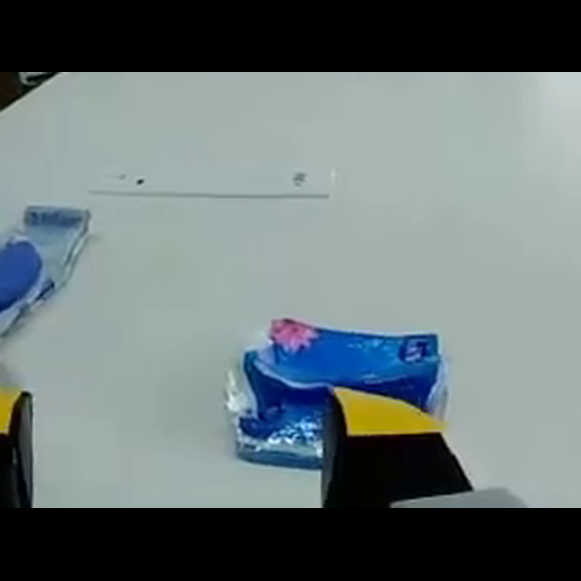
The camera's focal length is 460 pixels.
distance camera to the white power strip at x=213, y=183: 518 millimeters.
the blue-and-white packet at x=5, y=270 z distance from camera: 400 millimeters.
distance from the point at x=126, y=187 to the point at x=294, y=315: 295 millimeters.
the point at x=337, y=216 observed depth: 458 millimeters.
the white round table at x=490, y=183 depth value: 479 millimeters.
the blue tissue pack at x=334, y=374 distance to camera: 318 millimeters.
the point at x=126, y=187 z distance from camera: 526 millimeters.
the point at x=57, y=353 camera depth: 343 millimeters.
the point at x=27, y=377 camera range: 322 millimeters.
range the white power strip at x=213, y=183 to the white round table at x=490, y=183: 326 millimeters.
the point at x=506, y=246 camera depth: 404 millimeters.
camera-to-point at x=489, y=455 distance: 268 millimeters.
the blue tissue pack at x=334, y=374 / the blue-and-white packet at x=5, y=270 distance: 335 millimeters.
